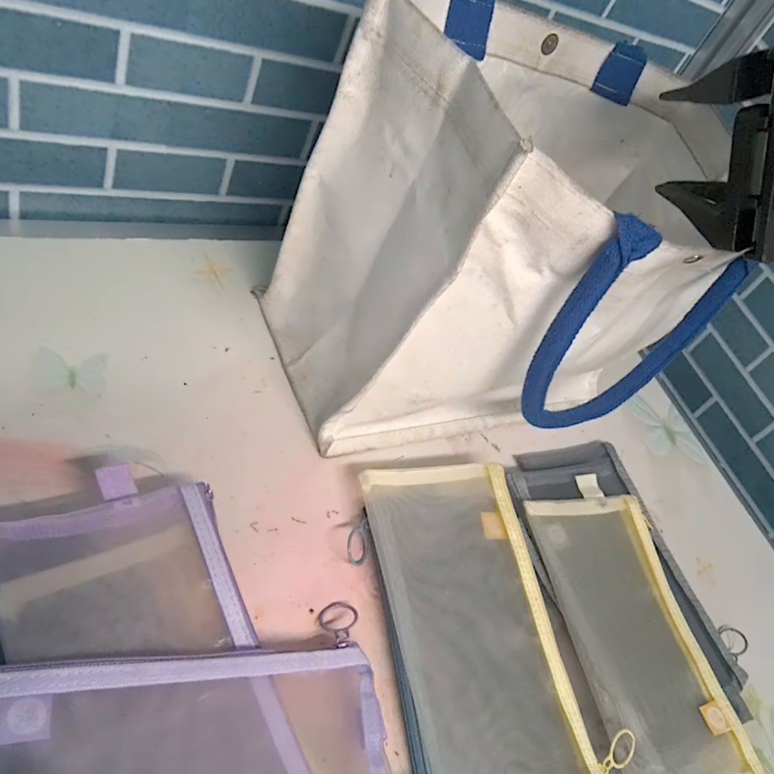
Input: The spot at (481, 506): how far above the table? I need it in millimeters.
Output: 28
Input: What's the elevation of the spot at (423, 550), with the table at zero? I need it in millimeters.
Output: 17
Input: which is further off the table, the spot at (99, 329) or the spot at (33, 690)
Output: spot at (33, 690)
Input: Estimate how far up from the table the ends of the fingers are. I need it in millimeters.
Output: 282
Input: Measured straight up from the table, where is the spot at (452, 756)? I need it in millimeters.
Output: 15
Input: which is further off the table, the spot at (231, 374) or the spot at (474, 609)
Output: spot at (474, 609)
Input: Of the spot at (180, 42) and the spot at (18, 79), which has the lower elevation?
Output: spot at (18, 79)
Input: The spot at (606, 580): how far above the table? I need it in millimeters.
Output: 25
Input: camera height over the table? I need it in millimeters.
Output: 377
